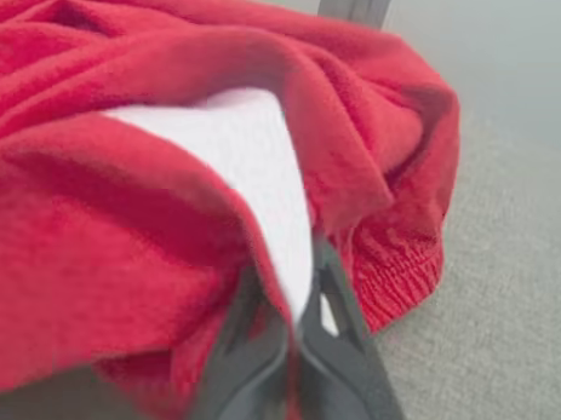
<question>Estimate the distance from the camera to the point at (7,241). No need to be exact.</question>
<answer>approximately 0.10 m</answer>
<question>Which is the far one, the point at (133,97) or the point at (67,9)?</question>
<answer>the point at (67,9)</answer>
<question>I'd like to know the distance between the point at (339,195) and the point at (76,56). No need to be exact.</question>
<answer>approximately 0.06 m</answer>
